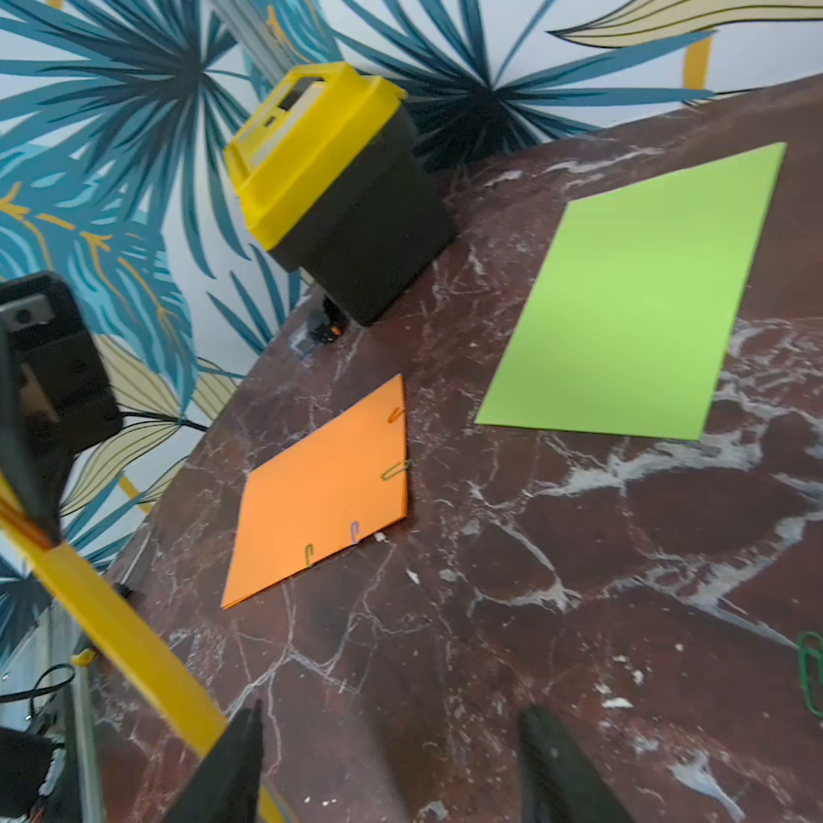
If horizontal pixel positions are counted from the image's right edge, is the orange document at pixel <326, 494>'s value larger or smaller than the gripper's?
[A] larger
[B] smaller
[A]
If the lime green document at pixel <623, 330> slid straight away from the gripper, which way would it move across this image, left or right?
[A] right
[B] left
[A]
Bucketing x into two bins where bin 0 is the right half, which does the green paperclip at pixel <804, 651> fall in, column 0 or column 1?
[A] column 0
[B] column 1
[A]
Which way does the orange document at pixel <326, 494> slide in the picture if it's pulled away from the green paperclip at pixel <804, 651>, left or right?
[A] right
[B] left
[B]
